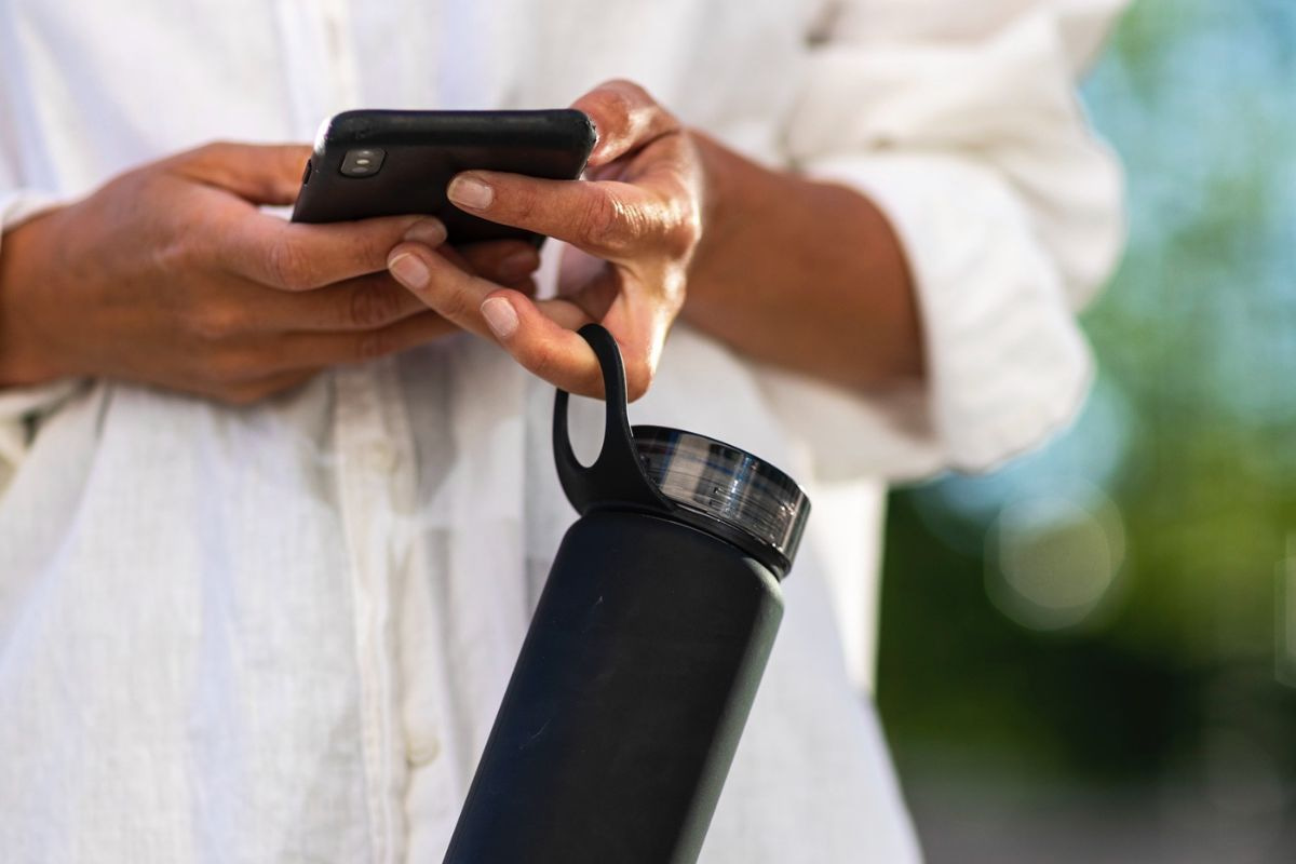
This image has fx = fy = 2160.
- From end to end, how long is the bottle lid located at [726, 487] in cm? Answer in JSON.
- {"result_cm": 6.0}
- Give me the direct distance from the phone case located at [435, 163] to the bottle lid located at [726, 487]. Measure in cm. Answer in JSON.
- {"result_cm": 13.1}
- How far does the camera sit from the bottle lid located at [726, 487] in cm? Answer in JSON.
- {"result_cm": 65.4}
